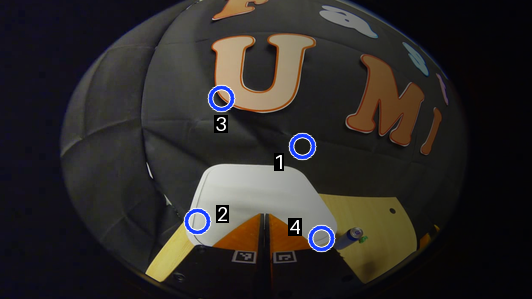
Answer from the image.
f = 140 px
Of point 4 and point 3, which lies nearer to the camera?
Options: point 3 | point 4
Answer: point 4
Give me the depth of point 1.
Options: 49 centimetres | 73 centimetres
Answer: 49 centimetres
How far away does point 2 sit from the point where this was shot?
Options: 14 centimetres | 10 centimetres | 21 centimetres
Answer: 14 centimetres
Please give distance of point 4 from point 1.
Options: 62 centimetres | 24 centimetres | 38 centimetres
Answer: 38 centimetres
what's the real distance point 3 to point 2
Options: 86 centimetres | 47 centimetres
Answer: 47 centimetres
